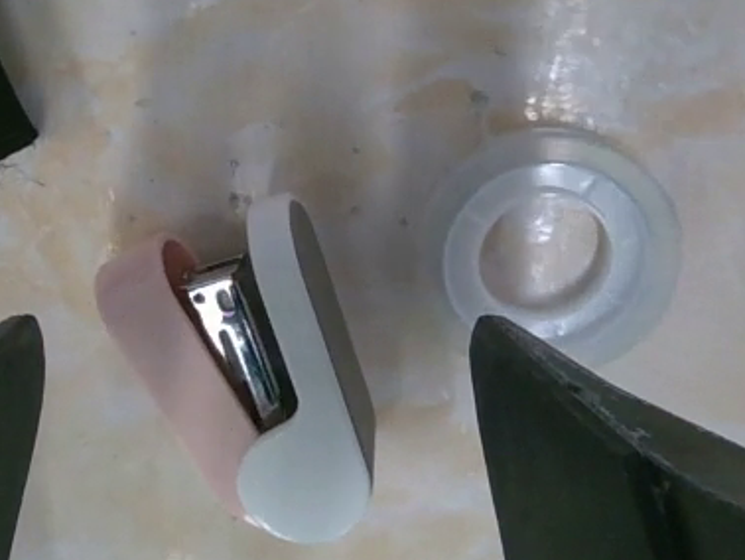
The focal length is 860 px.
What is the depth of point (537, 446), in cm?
11.2
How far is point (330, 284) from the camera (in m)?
0.175
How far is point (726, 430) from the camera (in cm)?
18.0
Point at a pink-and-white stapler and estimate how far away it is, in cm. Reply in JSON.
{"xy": [312, 385], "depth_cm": 15.6}
